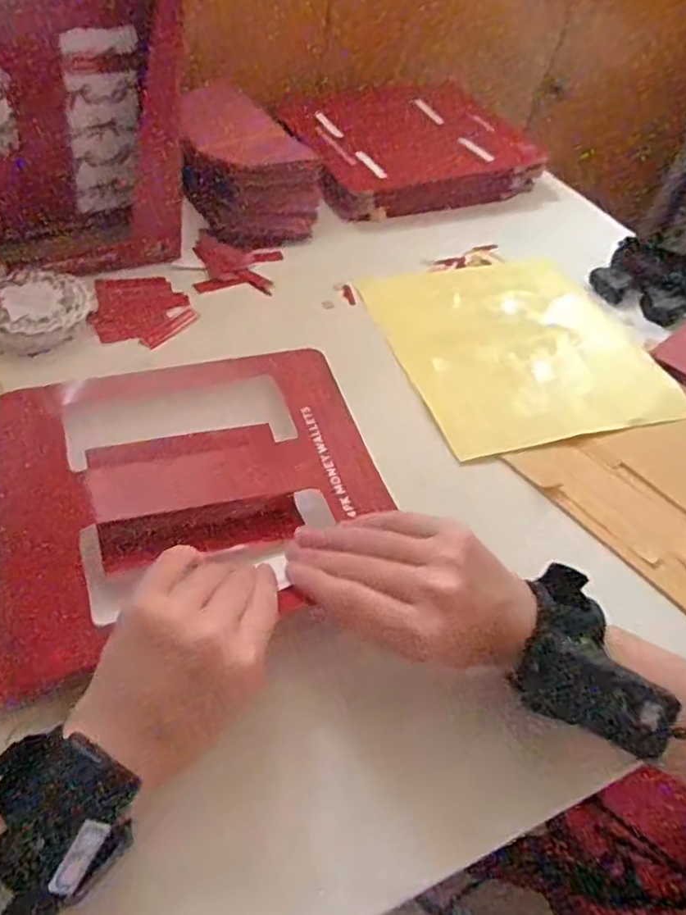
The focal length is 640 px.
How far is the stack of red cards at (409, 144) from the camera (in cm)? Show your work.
Endpoints: (273, 111), (544, 166)
Physical size ≈ 31.7 cm
Size in the image = √((544 − 273)² + (166 − 111)²) = 277 px
Depth = focal length × physical size / size in the image = 640 × 31.7 / 277 = 73.2 cm
